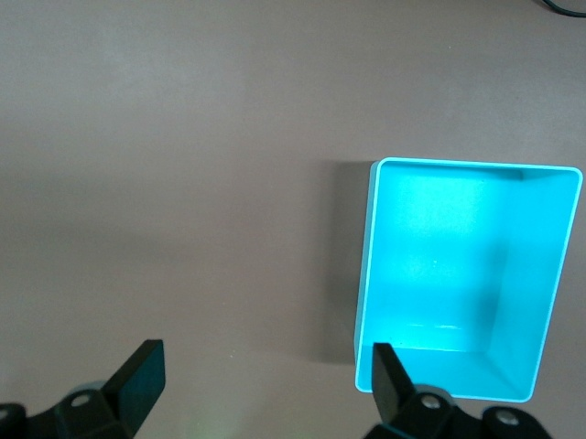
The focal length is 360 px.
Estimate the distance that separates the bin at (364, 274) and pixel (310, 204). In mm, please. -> Roughly 130 millimeters.
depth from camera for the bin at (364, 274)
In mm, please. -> Roughly 482 millimeters.
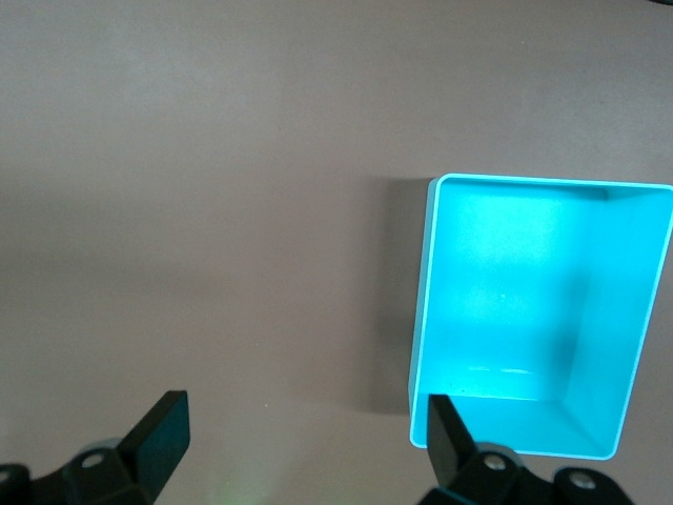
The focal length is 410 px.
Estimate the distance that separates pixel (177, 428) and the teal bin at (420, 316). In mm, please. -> Roughly 359 millimeters.
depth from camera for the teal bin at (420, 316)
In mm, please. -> Roughly 466 millimeters.
